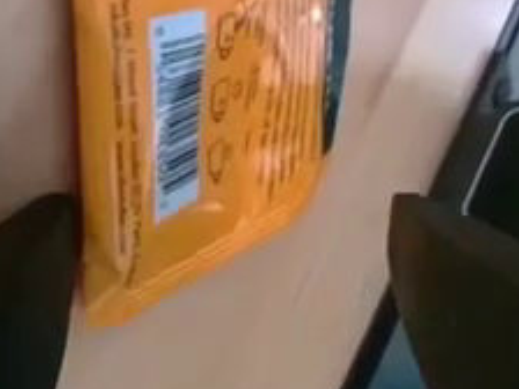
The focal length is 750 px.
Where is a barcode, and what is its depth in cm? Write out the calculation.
Pixel: (177, 28)
Endpoints: (177, 15), (177, 209)
Span in the image = 209 - 15 = 194 px
Actual span ~ 2.9 cm
Depth = focal length * actual span / span in the image = 750 * 2.9 / 194 = 11.2 cm
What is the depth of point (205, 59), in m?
0.108
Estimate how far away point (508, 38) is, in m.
0.208
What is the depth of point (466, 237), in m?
0.088
